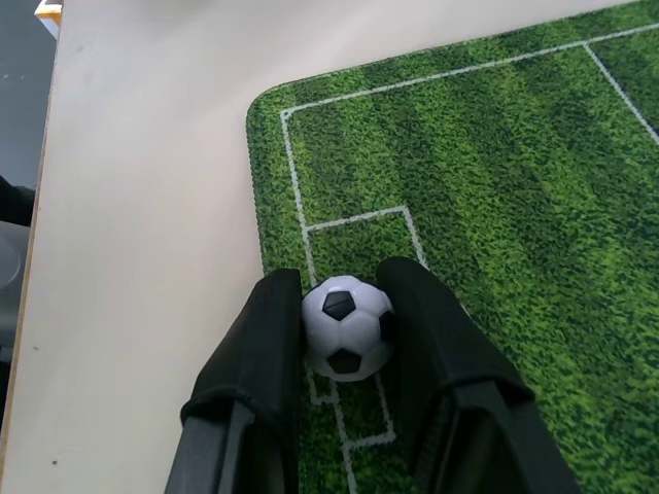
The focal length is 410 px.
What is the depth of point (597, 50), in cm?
12.5
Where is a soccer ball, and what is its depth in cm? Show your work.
Pixel: (348, 321)
Opposite edges: (343, 275), (356, 380)
Apparent span = √((356 − 343)² + (380 − 275)²) = 106 px
Actual span ≈ 2.1 cm
Distance from the camera = focal length × actual span / apparent span = 410 × 2.1 / 106 = 8.1 cm
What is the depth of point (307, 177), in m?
0.117
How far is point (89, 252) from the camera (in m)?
0.117
